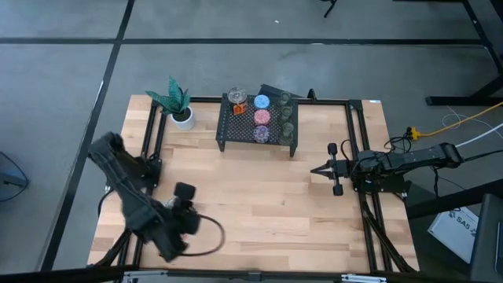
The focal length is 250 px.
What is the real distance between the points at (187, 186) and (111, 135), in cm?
25.3
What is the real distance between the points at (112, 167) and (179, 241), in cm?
23.6
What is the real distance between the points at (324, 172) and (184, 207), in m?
0.498
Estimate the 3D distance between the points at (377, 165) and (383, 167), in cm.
3.1
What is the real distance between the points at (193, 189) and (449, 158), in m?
0.846
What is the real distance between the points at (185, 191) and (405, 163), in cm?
72.7
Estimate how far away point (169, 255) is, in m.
0.563
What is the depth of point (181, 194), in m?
0.709
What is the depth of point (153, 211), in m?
0.545
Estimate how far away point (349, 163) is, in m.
0.872
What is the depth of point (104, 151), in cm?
60.3
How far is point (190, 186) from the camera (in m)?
0.711
